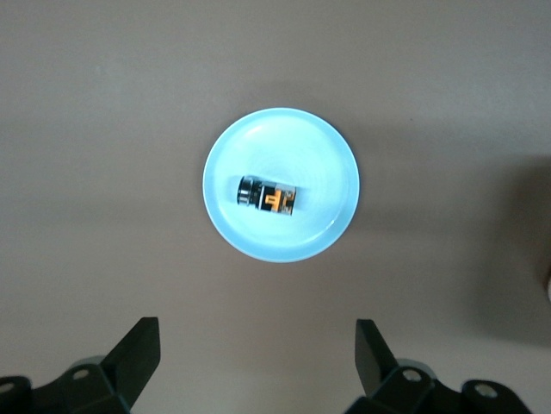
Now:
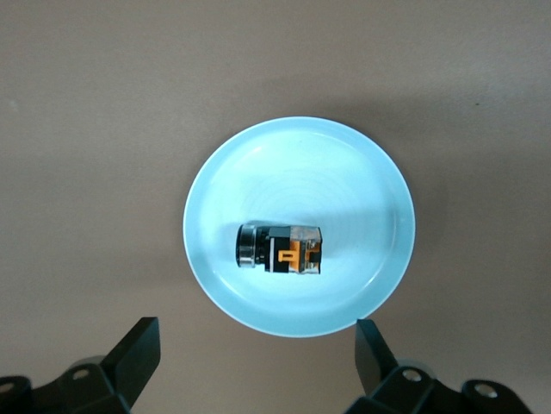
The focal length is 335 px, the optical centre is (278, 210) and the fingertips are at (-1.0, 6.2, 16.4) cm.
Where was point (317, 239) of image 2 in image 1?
[292, 191]
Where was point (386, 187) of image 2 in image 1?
[344, 165]
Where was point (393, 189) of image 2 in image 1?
[348, 167]
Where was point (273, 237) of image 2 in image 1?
[264, 185]
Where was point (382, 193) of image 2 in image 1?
[341, 169]
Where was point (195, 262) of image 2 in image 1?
[208, 199]
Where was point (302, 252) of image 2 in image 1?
[282, 198]
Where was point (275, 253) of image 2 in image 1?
[263, 196]
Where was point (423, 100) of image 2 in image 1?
[376, 111]
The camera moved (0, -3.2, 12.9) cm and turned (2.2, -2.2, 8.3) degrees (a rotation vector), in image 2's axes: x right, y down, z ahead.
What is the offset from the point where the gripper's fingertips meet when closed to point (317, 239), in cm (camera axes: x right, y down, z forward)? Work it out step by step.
In image 1: (292, 191)
Lens distortion: small
Without the rotation = (292, 191) rotated by (-2.2, 2.2, -8.3) degrees = (303, 201)
Parallax in y = 201 − 239 = -38 px
Pixels from centre = 201 − 210 = -9 px
Depth = (focal length × move down − pixels from centre × move ahead) ÷ parallax = (335 × (-3.2) − (-9) × 12.9) ÷ (-38) = (-1072 − (-116.1)) ÷ (-38) = -955.9 ÷ (-38) = 25.2 cm
Right of the camera = (x − centre x) × depth ÷ focal length = (317 − 278) × 25.2 ÷ 335 = 2.9 cm
Down from the camera = (y − centre y) × depth ÷ focal length = (239 − 210) × 25.2 ÷ 335 = 2.2 cm
From the fingertips = (right, down, depth) − fingertips = (2.9, 2.2, 25.2) − (-1.0, 6.2, 16.4) = (3.9, -4.0, 8.8) cm
Would closing now pinch that exact spot? no
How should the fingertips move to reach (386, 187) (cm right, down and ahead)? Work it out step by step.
In image 1: (344, 165)
Lens distortion: small
Without the rotation = (344, 165) rotated by (-2.2, 2.2, -8.3) degrees = (351, 168)
Parallax in x = 351 − 386 = -35 px
Pixels from centre = 351 − 278 = 73 px
Depth = (focal length × move right − pixels from centre × move ahead) ÷ parallax = (335 × 0 − 73 × 12.9) ÷ (-35) = (0 − 941.7) ÷ (-35) = -941.7 ÷ (-35) = 26.9 cm
Right of the camera = (x − centre x) × depth ÷ focal length = (386 − 278) × 26.9 ÷ 335 = 8.7 cm
Down from the camera = (y − centre y) × depth ÷ focal length = (187 − 210) × 26.9 ÷ 335 = -1.8 cm
From the fingertips = (right, down, depth) − fingertips = (8.7, -1.8, 26.9) − (-1.0, 6.2, 16.4) = (9.7, -8.0, 10.5) cm
Would closing now pinch that exact spot? no
